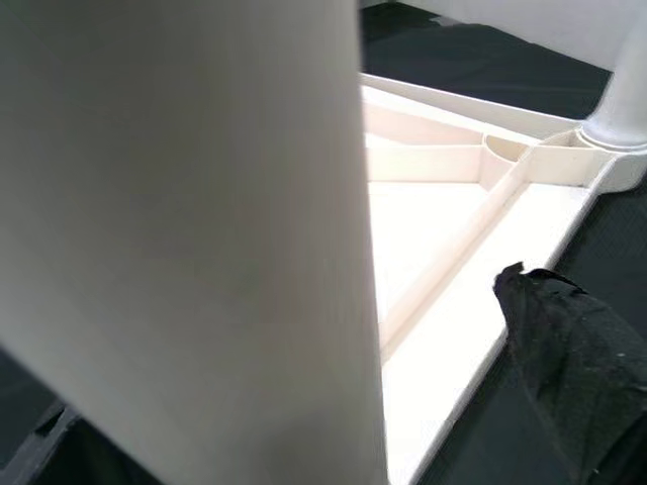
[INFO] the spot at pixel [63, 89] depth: 1.4 in.
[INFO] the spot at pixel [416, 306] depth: 8.8 in.
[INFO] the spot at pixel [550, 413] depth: 2.9 in.
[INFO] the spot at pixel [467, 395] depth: 7.3 in.
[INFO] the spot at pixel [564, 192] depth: 11.3 in.
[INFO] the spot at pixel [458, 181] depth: 11.9 in.
